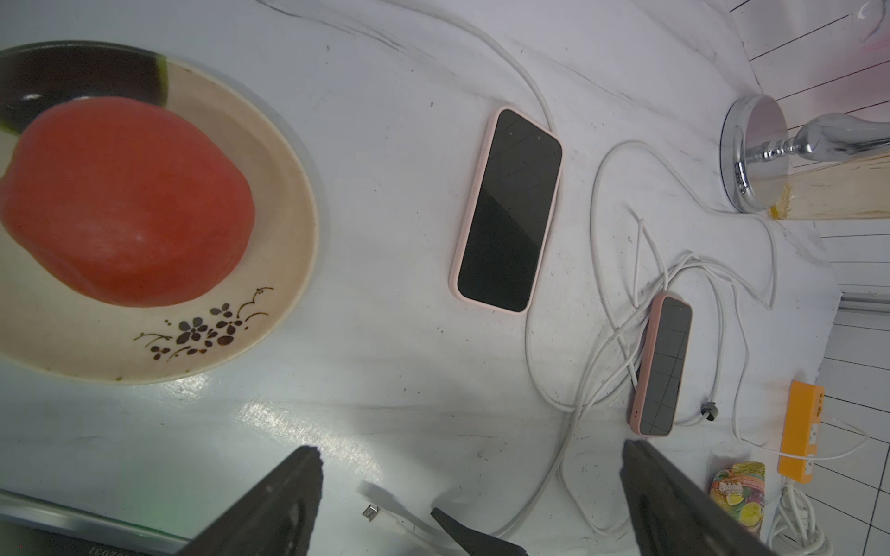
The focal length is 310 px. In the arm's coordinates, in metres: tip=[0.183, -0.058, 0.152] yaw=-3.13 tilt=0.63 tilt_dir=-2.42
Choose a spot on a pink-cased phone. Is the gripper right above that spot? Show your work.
Pink-cased phone: pixel (492, 122)
Spot straight below the gripper: (361, 342)
Error right in the picture ≈ 0.100 m
Error up in the picture ≈ 0.150 m
Picture right, in the arm's axes = (cos(yaw), sin(yaw)) = (cos(-3.13), sin(-3.13)) = (-1.000, -0.012)
Picture up, in the arm's axes = (-sin(yaw), cos(yaw)) = (0.012, -1.000)
Move = error right · picture right + error up · picture up = 0.100 · (-1.000, -0.012) + 0.150 · (0.012, -1.000) = (-0.098, -0.151) m
New position = tip + move = (0.183, -0.058) + (-0.098, -0.151) = (0.085, -0.209) m
Distance to move = √((-0.098)² + (-0.151)²) = 0.180 m
Lined up (within 0.02 m)? 0.180 ≥ 0.02, so no
